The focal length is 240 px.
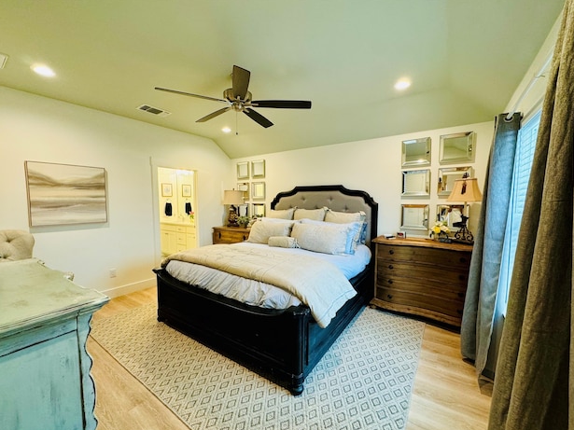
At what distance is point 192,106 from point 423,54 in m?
2.71

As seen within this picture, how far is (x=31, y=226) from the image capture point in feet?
9.08

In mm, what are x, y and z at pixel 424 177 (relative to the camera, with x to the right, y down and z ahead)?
(1854, -504, 3265)

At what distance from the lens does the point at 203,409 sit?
1.63 m

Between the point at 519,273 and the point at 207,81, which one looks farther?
the point at 207,81

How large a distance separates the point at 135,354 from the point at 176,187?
14.6 ft

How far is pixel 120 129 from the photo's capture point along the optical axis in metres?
3.49

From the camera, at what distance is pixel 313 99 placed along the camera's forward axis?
9.74 feet

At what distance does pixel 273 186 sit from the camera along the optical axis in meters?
4.64

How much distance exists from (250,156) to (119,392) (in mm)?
4042

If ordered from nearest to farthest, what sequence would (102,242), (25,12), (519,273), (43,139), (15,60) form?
(519,273), (25,12), (15,60), (43,139), (102,242)

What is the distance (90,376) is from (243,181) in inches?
176

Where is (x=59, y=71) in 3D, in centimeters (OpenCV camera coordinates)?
(-227, -143, 237)

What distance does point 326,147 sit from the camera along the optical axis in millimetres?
4012

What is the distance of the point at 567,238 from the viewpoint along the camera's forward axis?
0.62 meters

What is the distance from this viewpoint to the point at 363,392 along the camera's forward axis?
5.84 feet

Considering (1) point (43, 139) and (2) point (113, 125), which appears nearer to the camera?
(1) point (43, 139)

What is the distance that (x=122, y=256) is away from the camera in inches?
141

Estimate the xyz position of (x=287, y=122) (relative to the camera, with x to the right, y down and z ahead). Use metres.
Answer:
(0.00, -1.41, 3.67)

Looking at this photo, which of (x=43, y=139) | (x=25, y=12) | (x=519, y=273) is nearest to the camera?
(x=519, y=273)

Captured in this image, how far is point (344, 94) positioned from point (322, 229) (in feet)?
5.35

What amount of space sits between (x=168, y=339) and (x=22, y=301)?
2.01 meters

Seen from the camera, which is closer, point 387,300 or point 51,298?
point 51,298
